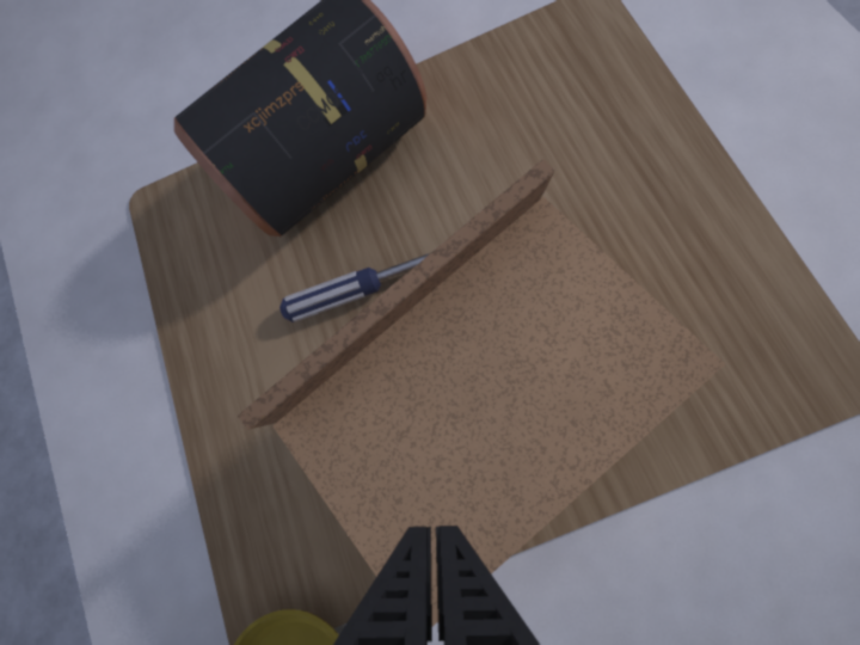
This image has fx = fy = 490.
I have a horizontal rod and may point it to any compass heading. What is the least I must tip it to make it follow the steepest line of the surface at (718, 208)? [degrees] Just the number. 0
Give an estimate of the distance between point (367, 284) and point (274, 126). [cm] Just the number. 8.6
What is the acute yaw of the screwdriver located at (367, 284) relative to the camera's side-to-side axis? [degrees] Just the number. 18
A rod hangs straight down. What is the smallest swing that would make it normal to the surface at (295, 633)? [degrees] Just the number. 0
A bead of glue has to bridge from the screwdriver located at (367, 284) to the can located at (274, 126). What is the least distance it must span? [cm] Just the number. 3.1
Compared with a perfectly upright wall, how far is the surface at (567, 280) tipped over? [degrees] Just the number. 90
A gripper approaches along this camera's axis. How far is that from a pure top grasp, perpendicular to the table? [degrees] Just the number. 17
